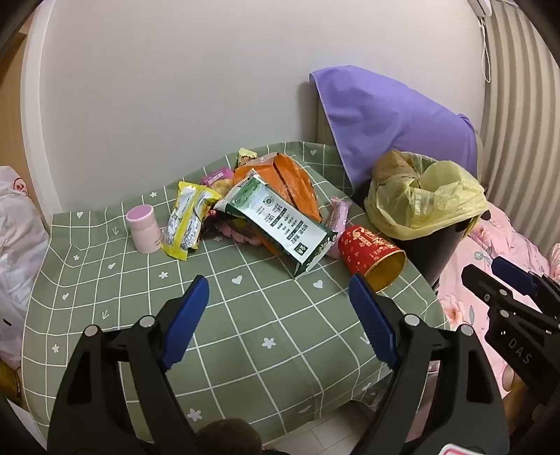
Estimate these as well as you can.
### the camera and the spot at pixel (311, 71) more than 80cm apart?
no

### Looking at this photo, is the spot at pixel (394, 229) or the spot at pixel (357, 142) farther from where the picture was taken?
The spot at pixel (357, 142) is further.

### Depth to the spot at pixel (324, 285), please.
That's 27.0cm.

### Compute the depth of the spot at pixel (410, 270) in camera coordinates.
About 28.1cm from the camera.

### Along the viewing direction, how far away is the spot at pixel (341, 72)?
The depth is 37.6cm.

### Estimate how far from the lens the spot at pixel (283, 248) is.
Maybe 27.2cm.

